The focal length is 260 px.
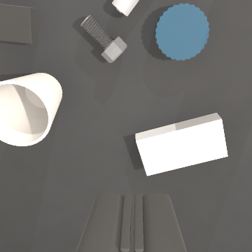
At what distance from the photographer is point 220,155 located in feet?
1.088

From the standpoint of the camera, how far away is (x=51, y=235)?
42.8cm

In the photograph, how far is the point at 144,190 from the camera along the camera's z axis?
1.266 ft

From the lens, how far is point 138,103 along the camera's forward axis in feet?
1.087

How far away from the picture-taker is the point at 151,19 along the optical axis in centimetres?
29.0

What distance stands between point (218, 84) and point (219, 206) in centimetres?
19.5

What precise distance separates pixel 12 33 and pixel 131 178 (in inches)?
9.43

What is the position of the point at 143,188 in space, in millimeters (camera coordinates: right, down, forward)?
(27, 94, 385)

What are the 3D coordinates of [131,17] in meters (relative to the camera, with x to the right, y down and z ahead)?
(0.006, -0.123, 0.290)

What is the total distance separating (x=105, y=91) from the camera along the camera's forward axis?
1.070 ft

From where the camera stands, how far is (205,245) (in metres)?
0.429

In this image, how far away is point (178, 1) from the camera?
0.925 feet

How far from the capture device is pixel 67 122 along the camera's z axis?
0.345 meters

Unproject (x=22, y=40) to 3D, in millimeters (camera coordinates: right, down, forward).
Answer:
(-112, -91, 282)
